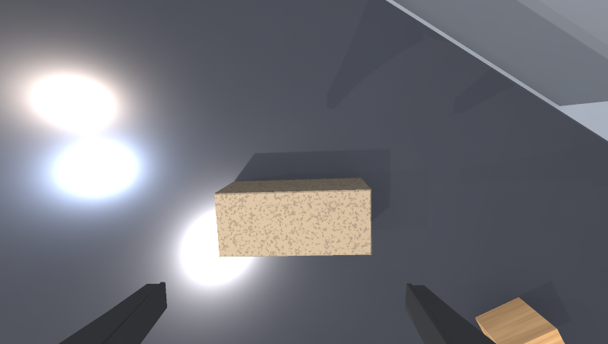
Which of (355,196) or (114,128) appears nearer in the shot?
(355,196)

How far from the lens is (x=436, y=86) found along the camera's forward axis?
0.215m

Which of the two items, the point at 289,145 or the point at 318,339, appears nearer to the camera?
the point at 289,145

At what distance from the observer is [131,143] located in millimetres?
231

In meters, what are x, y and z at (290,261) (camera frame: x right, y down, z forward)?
(-0.011, 0.073, 0.239)

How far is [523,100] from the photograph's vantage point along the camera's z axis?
214 millimetres

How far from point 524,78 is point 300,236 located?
39.40 inches

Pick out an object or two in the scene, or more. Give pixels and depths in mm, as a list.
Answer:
- box (294, 218): 186 mm
- cube (518, 325): 214 mm

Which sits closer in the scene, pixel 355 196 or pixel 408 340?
pixel 355 196

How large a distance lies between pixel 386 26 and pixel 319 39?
49 mm

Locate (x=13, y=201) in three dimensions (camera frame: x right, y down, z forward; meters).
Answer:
(-0.241, 0.024, 0.242)

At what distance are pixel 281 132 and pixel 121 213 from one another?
149 millimetres

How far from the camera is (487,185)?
0.224m

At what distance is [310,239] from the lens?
187 millimetres

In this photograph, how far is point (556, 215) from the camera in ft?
0.737

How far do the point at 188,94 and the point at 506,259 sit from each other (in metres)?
0.281

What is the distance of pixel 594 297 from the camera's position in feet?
0.764

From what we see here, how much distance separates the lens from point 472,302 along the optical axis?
23.8 centimetres
